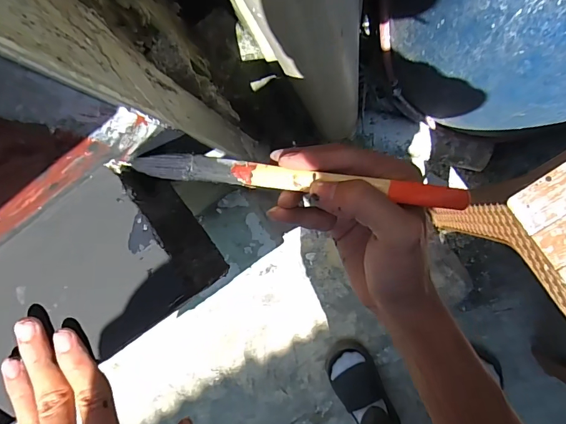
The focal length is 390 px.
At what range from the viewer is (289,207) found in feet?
0.842

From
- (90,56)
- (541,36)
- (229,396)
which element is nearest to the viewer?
(90,56)

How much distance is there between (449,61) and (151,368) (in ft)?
3.438

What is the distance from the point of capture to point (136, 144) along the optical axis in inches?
9.10

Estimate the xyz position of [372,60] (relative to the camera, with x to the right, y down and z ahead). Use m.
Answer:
(0.201, -0.338, 0.869)

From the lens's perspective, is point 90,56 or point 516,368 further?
point 516,368

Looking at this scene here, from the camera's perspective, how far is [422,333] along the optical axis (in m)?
0.246

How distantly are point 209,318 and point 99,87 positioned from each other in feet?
3.121

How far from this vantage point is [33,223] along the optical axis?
0.239m

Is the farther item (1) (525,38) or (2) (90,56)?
(1) (525,38)

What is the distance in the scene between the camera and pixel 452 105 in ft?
2.422

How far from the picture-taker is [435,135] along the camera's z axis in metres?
0.883

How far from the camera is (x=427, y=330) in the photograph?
0.801ft

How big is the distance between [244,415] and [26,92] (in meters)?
1.091

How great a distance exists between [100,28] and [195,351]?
982 millimetres

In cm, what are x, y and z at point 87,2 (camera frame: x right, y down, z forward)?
(-13.3, -14.3, 26.5)

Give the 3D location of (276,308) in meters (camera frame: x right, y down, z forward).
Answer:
(-0.016, 0.256, 1.027)

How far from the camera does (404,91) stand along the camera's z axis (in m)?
0.792

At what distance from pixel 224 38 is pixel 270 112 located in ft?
0.894

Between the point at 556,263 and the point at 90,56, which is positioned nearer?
the point at 90,56

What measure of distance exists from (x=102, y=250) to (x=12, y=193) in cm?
5.6

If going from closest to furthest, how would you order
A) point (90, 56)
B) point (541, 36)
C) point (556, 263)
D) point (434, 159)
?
point (90, 56)
point (541, 36)
point (556, 263)
point (434, 159)

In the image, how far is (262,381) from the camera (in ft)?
3.423
